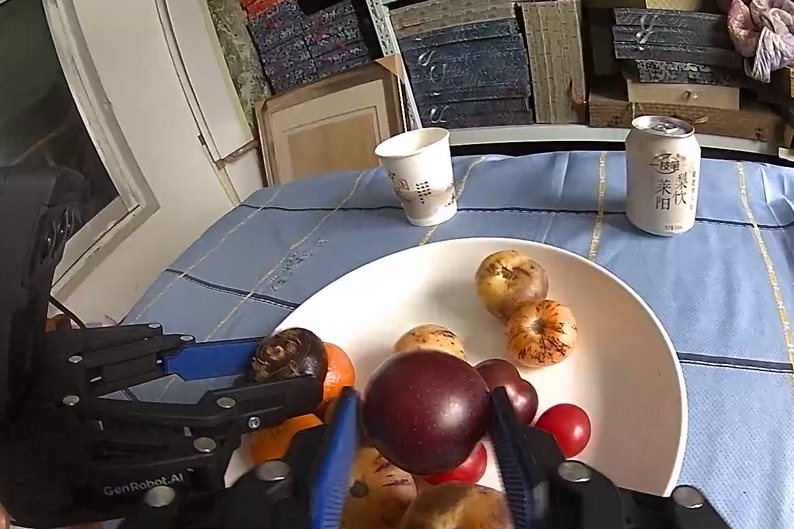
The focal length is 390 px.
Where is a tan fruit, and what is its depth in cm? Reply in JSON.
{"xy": [542, 331], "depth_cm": 20.4}
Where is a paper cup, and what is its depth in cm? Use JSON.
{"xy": [414, 158], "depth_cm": 33.6}
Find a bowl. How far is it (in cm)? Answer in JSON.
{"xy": [623, 374], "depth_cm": 18.8}
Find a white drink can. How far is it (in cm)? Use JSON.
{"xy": [662, 150], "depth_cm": 23.9}
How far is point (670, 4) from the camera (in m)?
0.690
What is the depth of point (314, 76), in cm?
129.4
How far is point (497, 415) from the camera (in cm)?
10.5
